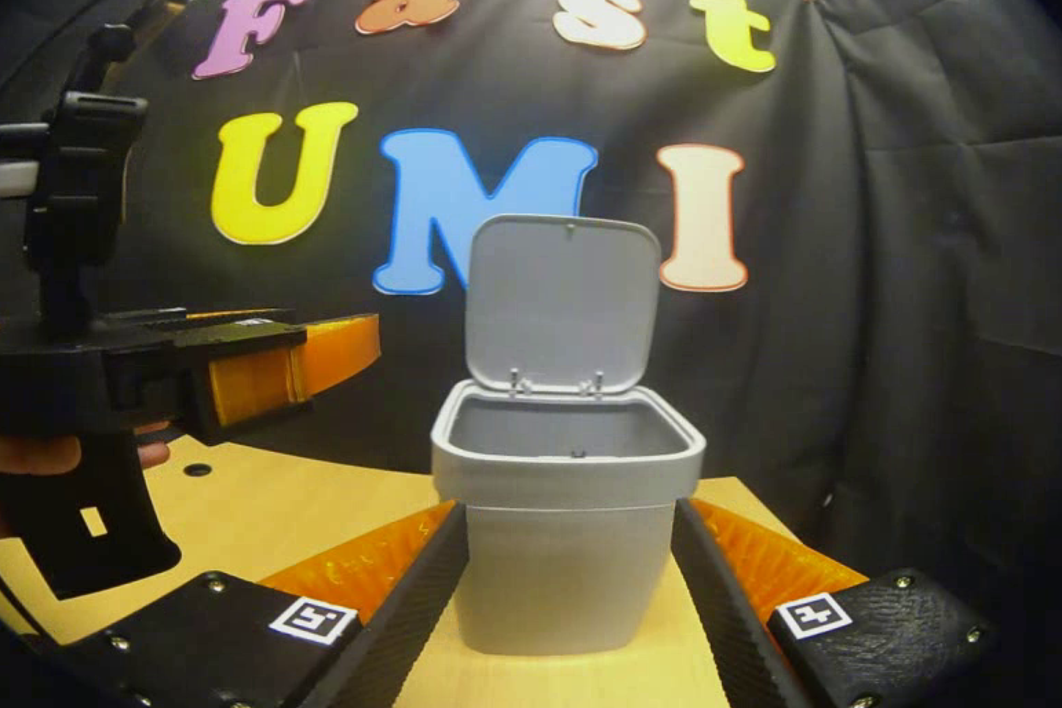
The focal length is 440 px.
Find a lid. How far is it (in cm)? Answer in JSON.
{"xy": [561, 273], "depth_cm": 43.9}
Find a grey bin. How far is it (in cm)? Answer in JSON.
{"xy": [566, 544], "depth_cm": 29.1}
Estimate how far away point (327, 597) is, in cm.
7.2
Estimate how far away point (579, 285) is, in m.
0.447
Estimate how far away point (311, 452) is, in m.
0.685
